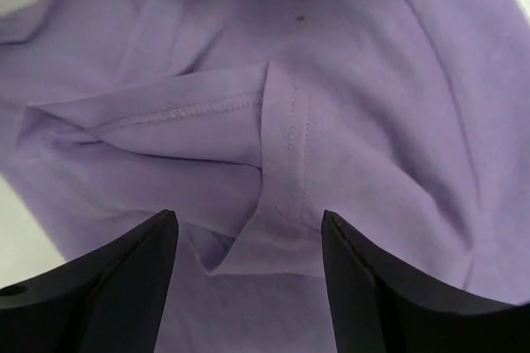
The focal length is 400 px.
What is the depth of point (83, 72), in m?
0.196
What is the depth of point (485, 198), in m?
0.181
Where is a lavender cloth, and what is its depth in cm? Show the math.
Pixel: (248, 80)
Edges: (67, 257), (523, 19)
Size in pixels = sqrt((523 - 67)^2 + (257 - 19)^2) = 514 px
Physical size ≈ 24.6 cm
Depth = focal length * physical size / size in pixels = 400 * 24.6 / 514 = 19.1 cm
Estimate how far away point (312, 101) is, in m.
0.187
